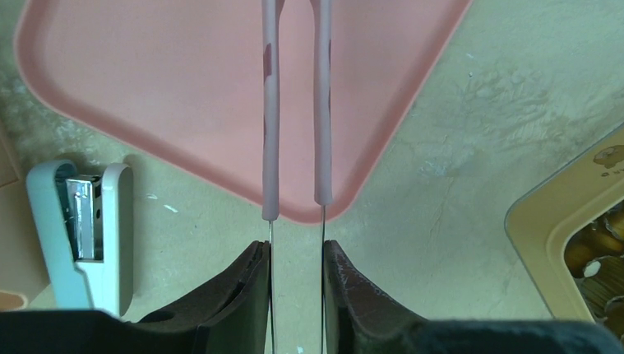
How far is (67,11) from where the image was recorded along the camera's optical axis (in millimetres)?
204

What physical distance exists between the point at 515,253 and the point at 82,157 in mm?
338

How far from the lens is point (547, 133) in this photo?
273 millimetres

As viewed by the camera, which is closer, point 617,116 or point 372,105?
point 372,105

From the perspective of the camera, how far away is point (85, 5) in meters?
0.205

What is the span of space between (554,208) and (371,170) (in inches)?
5.51

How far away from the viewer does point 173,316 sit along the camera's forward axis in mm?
68

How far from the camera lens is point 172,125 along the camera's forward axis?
0.749ft

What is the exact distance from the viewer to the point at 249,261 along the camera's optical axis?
0.368ft

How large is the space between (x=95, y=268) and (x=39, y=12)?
0.493ft

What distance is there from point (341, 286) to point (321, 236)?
17.4 cm

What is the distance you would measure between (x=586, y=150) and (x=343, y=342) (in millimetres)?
314

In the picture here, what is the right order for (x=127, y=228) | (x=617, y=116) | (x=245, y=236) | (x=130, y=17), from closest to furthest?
(x=130, y=17)
(x=127, y=228)
(x=245, y=236)
(x=617, y=116)

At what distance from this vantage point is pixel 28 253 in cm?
21.0

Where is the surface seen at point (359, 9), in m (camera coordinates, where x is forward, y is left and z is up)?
(0.228, -0.030, 0.107)

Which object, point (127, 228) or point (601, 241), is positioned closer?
point (127, 228)

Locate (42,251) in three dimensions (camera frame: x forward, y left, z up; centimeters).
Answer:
(22.2, 17.1, -4.7)

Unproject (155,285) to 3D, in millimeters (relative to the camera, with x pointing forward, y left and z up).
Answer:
(256, 114, -79)

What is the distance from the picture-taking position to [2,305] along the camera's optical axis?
206 mm

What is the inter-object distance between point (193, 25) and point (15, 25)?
3.87 inches

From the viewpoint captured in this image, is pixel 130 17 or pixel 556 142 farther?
pixel 556 142

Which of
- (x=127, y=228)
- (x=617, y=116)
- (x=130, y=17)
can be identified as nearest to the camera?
(x=130, y=17)

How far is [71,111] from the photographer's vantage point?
21.4 cm
